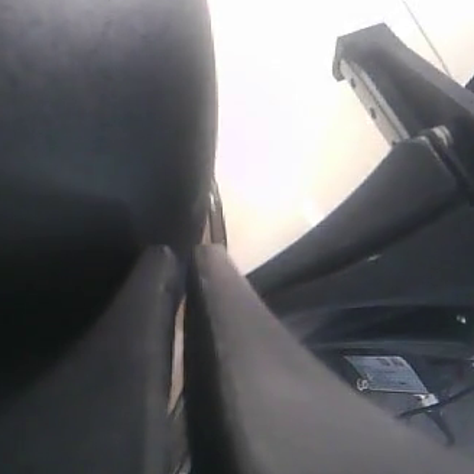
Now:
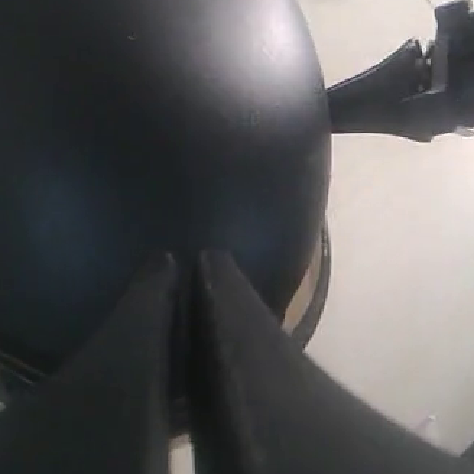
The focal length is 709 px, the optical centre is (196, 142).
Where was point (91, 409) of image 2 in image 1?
on the gripper
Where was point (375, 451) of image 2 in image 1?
on the gripper
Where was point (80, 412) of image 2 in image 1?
on the gripper
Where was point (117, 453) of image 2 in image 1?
on the gripper
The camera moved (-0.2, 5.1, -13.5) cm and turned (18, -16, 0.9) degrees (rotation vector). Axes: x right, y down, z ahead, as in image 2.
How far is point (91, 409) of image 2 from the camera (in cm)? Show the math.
Same point in image 1: it moves with the camera, so can't triangulate
Estimated depth ≈ 6.8 cm
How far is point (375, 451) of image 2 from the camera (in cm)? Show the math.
Same point in image 1: it moves with the camera, so can't triangulate
Estimated depth ≈ 6.1 cm
